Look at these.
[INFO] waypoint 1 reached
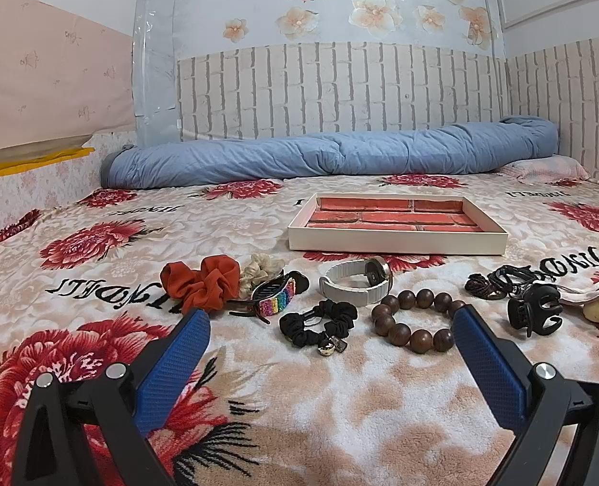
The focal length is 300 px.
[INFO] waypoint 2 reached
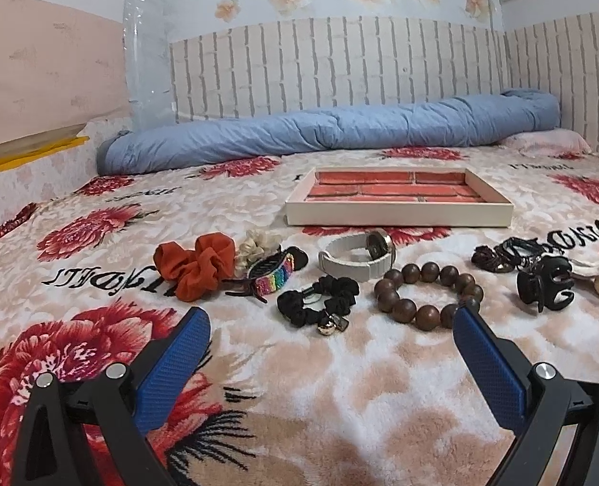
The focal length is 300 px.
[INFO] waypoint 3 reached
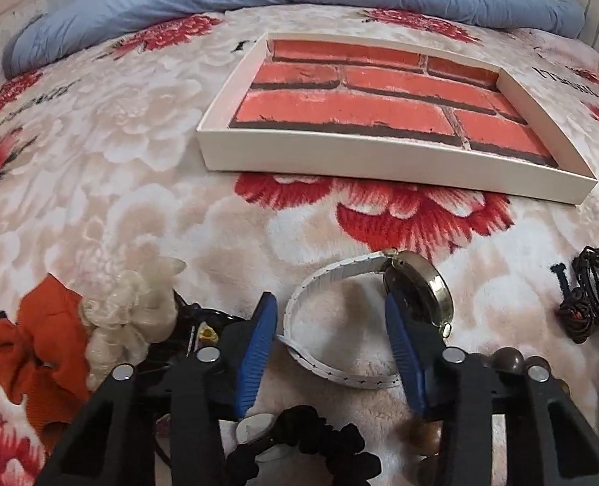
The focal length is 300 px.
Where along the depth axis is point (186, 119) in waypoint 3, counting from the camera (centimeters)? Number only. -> 24.4
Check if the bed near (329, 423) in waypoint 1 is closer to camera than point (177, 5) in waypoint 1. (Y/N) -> Y
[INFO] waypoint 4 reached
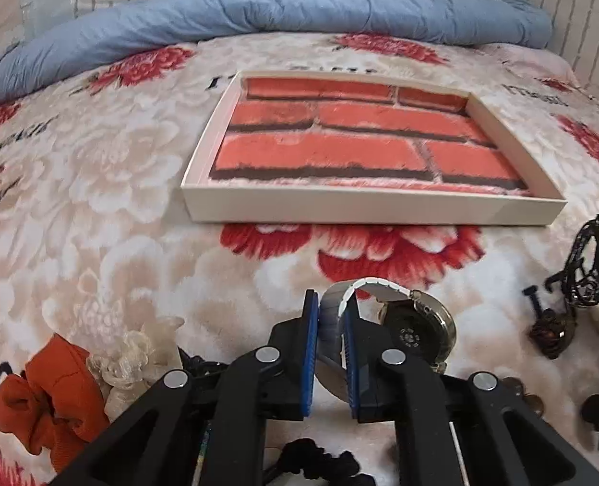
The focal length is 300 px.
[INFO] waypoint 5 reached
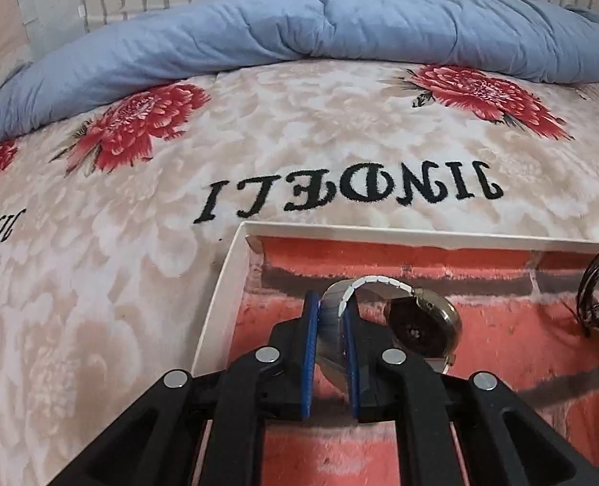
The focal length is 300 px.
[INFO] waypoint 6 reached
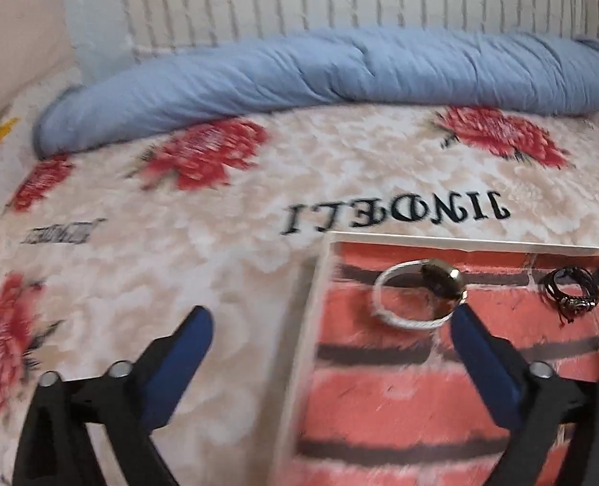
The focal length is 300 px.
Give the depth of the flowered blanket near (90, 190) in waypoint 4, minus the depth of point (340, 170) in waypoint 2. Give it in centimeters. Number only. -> -37.3
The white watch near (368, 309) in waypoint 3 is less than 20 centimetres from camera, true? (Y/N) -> Y
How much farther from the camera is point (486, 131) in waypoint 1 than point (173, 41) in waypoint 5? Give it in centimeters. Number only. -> 55.0
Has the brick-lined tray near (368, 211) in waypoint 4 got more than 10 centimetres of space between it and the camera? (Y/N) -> Y
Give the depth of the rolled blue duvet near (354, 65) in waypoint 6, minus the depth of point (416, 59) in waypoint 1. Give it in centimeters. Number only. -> -69.9
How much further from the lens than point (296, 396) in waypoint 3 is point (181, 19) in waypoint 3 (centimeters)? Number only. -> 40.9
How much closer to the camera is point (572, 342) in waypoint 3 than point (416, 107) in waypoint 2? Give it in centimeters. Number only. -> 90.3
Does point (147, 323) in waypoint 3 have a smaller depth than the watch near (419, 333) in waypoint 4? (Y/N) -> Y
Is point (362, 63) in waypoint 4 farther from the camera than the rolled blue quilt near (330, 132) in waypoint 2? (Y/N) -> N
